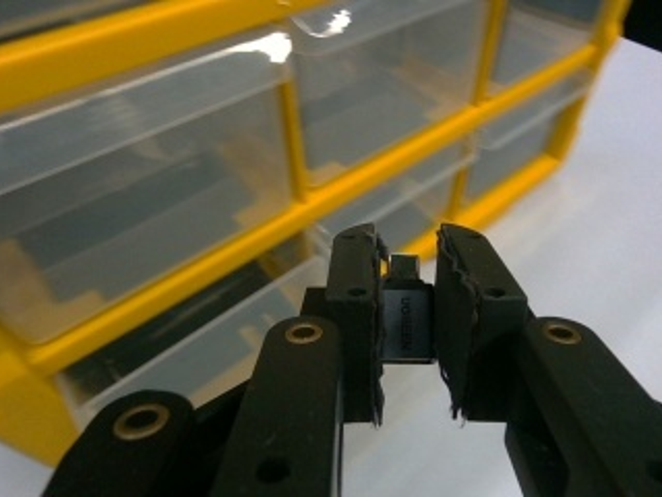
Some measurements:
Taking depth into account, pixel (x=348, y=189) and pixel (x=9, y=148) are 134 mm apart.
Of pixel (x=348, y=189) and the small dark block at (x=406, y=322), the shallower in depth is the small dark block at (x=406, y=322).
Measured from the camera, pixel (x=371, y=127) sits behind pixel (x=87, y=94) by 89 mm.
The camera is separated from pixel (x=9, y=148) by 114 mm.
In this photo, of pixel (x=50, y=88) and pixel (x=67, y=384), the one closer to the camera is pixel (x=50, y=88).
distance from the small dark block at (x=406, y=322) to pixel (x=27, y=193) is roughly 111 mm
